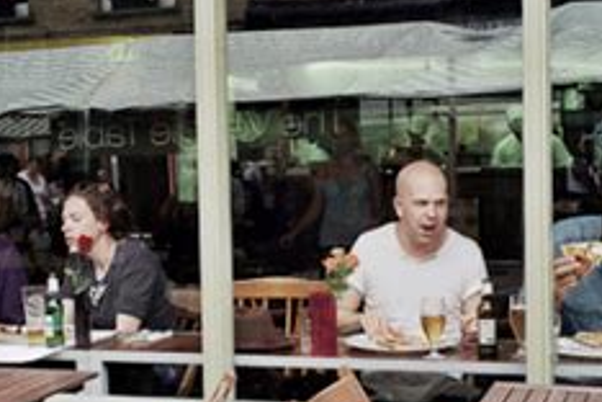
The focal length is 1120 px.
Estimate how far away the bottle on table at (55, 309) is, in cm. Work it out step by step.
Edge pixels: (52, 273), (54, 346)
True size ≈ 31.2 cm
Apparent size = √((54 - 52)² + (346 - 273)²) = 73 px
Depth = focal length · true size / apparent size = 1120 · 31.2 / 73 = 478.7 cm
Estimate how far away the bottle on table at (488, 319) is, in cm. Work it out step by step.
Edge pixels: (487, 281), (490, 358)
True size ≈ 29.1 cm
Apparent size = √((490 - 487)² + (358 - 281)²) = 77 px
Depth = focal length · true size / apparent size = 1120 · 29.1 / 77 = 423.3 cm
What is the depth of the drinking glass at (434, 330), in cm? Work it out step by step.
Edge pixels: (432, 298), (432, 356)
True size ≈ 23.2 cm
Apparent size = 356 - 298 = 58 px
Depth = focal length · true size / apparent size = 1120 · 23.2 / 58 = 448.0 cm
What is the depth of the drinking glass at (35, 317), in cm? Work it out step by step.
Edge pixels: (34, 286), (33, 342)
True size ≈ 24.5 cm
Apparent size = √((34 - 33)² + (342 - 286)²) = 56 px
Depth = focal length · true size / apparent size = 1120 · 24.5 / 56 = 490.0 cm
